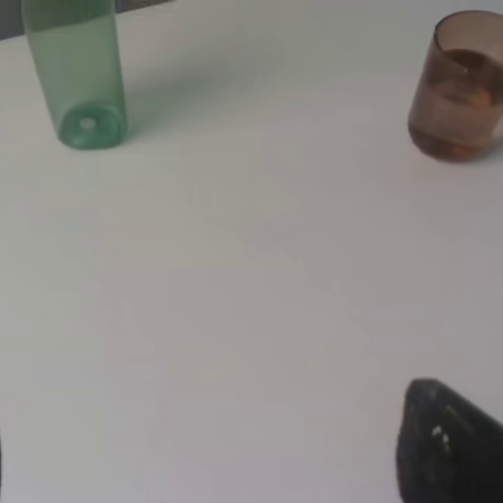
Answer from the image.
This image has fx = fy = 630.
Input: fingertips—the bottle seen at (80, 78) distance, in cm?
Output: 38.9
